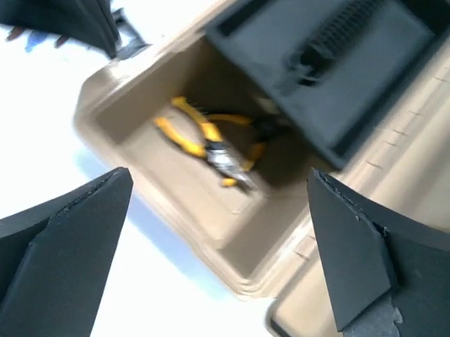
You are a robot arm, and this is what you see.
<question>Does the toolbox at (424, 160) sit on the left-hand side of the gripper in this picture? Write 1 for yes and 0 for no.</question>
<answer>0</answer>
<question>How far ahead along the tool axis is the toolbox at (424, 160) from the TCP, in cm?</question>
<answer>~11.0 cm</answer>
